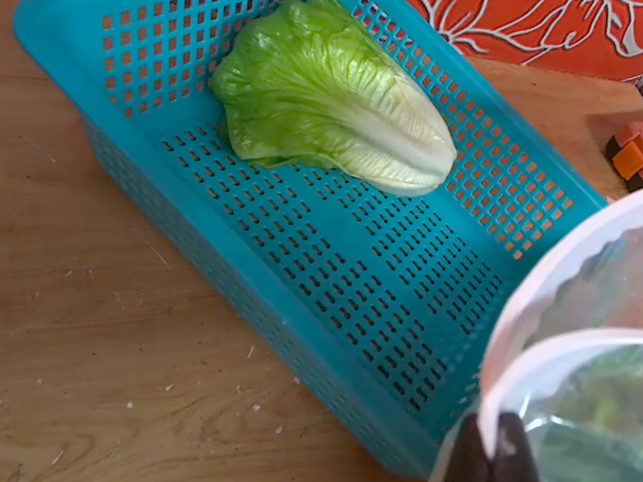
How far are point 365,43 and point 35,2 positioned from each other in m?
0.196

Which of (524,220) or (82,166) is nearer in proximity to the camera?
(82,166)

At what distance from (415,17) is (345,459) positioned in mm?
311

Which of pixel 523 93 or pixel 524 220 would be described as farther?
pixel 523 93

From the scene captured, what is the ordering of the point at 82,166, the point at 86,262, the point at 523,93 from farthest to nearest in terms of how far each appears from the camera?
the point at 523,93 → the point at 82,166 → the point at 86,262

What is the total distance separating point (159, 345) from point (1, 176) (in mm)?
132

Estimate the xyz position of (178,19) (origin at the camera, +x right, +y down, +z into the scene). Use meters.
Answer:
(-0.090, -0.137, 0.371)

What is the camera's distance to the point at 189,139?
16.61 inches

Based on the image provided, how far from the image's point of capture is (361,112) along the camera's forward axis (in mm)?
383

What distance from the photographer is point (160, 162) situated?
0.927ft

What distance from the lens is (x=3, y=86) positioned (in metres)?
0.404

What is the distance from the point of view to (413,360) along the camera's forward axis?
39.5 cm

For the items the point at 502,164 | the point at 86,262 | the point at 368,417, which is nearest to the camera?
the point at 368,417

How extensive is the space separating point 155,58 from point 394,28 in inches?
7.10

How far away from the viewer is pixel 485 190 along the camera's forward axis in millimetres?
445

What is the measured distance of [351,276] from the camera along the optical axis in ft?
1.346

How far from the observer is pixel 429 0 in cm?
55.3

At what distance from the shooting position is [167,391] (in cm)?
34.8

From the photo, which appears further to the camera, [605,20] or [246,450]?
[605,20]

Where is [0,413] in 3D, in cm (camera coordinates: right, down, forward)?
(-14.0, 7.0, 32.3)

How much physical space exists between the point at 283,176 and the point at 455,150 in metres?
0.135

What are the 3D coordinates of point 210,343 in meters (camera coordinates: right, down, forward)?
(-0.060, 0.054, 0.366)

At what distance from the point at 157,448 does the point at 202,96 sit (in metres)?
0.221
